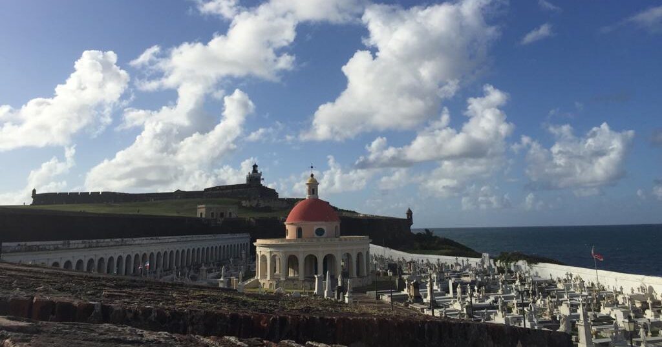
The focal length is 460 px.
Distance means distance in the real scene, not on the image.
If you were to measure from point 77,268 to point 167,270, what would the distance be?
44.7 feet

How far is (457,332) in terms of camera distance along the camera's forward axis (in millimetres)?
8492

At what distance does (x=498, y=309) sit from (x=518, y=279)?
12.6 metres

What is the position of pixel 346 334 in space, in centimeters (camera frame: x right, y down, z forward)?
(26, 263, 746)

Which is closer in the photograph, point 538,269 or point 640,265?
point 538,269

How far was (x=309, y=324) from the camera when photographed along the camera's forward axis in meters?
7.23

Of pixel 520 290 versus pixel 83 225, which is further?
pixel 83 225

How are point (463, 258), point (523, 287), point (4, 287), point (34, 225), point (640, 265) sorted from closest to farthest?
point (4, 287)
point (523, 287)
point (34, 225)
point (463, 258)
point (640, 265)

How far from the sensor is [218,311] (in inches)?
284

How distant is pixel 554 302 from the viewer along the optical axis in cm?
2678

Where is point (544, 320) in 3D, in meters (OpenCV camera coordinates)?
(10.29, 7.10, 22.00)

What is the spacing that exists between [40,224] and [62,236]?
271cm

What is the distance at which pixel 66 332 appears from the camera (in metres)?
4.67

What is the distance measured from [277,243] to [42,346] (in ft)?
111

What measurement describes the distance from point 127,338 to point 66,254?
107 feet

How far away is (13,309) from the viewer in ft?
20.3

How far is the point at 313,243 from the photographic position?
3703 cm

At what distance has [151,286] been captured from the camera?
38.9 ft

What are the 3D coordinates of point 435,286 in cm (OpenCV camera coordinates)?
(807, 875, 3531)

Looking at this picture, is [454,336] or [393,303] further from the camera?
[393,303]

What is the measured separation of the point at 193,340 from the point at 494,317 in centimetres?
2108

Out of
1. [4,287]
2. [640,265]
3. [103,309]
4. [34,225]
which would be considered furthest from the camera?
[640,265]

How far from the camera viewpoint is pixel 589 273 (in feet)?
118
